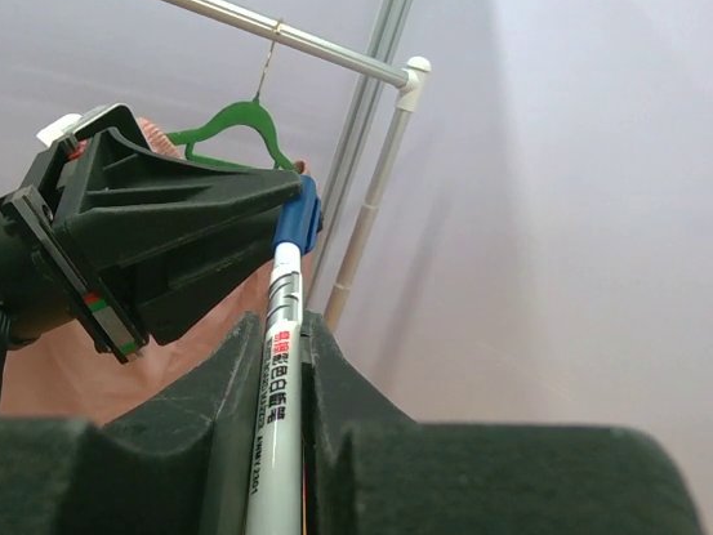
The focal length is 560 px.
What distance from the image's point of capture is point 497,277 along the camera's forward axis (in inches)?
30.50

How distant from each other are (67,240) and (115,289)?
0.027 meters

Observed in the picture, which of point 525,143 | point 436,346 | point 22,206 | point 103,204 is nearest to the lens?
point 22,206

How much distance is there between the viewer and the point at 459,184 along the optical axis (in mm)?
808

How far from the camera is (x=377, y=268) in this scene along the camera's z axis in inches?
35.62

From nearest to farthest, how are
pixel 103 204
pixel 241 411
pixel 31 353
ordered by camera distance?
pixel 241 411 < pixel 103 204 < pixel 31 353

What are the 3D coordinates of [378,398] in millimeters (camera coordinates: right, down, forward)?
(3, 21, 91)

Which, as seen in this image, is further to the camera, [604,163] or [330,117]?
[330,117]

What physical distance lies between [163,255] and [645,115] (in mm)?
626

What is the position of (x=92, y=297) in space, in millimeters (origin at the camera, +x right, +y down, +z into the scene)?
(-96, 11, 193)

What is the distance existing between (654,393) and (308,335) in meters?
0.646

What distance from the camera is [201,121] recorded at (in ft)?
2.300

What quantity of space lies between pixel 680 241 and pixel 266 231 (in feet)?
1.901

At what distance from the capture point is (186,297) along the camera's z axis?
207 millimetres

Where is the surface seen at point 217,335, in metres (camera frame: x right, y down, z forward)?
(-0.165, 0.080, 0.643)

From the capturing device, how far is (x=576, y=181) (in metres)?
0.704

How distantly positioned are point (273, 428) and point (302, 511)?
17 mm

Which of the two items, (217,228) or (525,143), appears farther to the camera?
(525,143)

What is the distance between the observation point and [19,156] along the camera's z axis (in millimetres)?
562

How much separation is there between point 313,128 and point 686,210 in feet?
1.660

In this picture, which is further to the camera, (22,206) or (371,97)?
(371,97)

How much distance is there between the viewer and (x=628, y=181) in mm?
667

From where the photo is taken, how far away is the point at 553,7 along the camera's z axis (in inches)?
28.20
